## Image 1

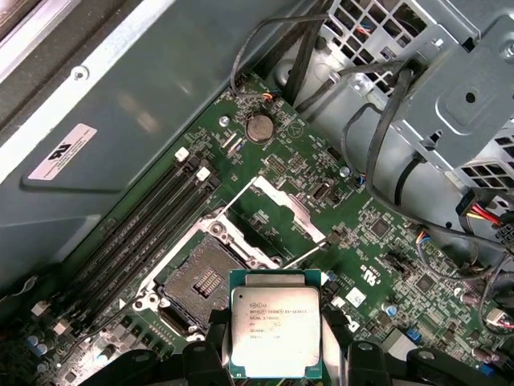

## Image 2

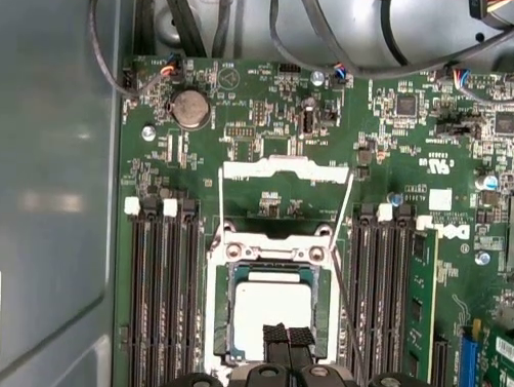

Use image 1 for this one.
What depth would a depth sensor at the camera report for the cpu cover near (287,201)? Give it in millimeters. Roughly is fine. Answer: 246 mm
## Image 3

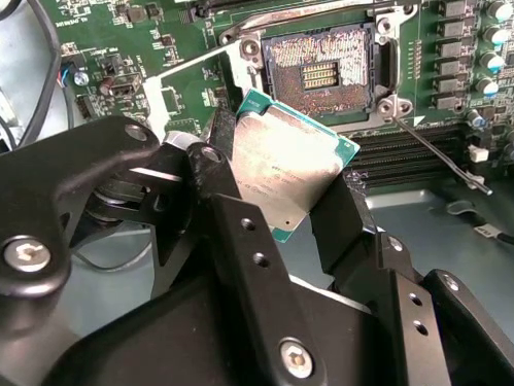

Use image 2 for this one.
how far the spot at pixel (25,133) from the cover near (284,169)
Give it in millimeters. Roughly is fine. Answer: 132 mm
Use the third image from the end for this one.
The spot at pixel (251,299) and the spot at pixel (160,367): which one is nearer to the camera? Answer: The spot at pixel (160,367)
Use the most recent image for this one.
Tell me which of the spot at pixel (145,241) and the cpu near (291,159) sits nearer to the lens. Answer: The cpu near (291,159)
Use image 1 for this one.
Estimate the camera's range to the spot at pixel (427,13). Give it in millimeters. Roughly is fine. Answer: 172 mm
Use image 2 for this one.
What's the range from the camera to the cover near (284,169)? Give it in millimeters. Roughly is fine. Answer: 229 mm
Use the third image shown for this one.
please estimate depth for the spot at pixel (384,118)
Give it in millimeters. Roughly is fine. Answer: 239 mm
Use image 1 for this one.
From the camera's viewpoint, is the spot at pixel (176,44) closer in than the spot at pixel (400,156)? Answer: Yes
